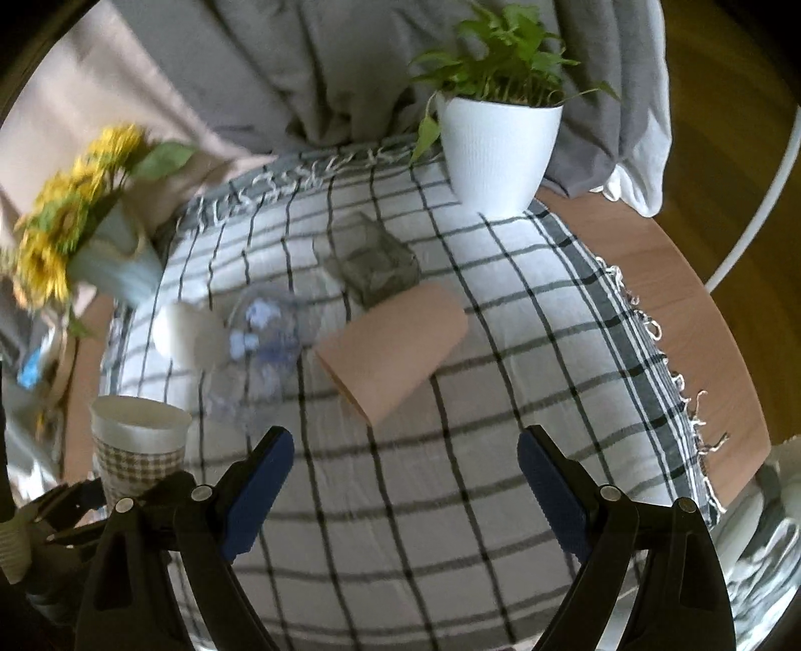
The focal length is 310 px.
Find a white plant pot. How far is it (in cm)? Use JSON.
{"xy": [496, 150], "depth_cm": 26.1}
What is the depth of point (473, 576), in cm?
17.9
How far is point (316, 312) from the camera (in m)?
0.306
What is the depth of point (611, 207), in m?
0.359
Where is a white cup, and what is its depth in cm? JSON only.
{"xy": [187, 336], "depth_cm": 24.7}
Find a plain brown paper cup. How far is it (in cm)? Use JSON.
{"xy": [396, 346], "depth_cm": 20.9}
